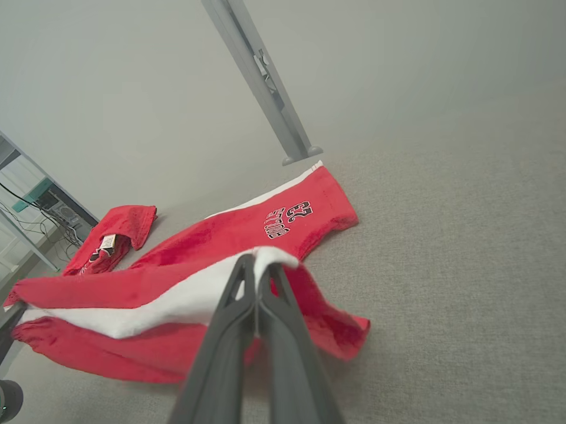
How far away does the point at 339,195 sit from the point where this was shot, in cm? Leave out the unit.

33.5

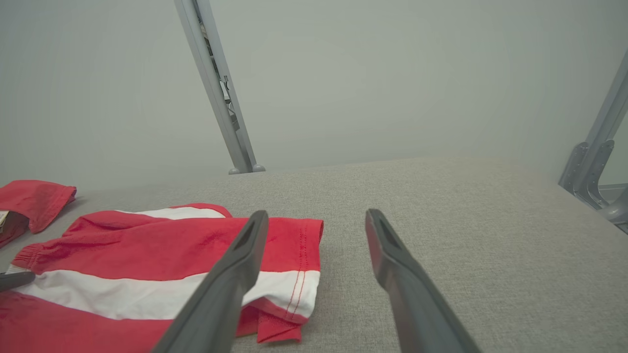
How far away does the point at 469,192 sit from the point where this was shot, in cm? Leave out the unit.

30.8

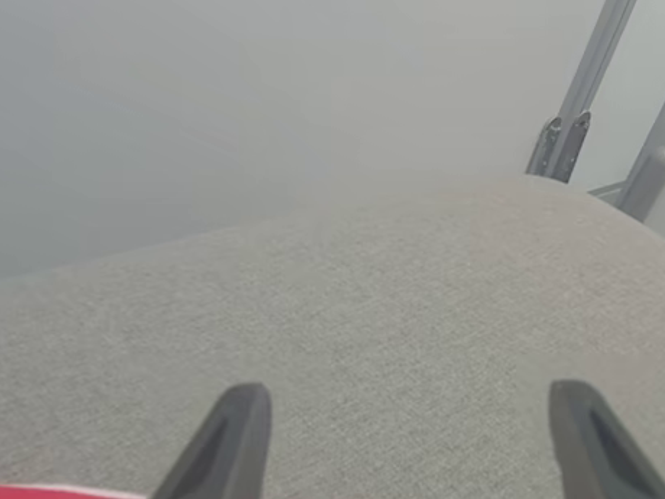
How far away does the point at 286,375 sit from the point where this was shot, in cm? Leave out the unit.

28.7

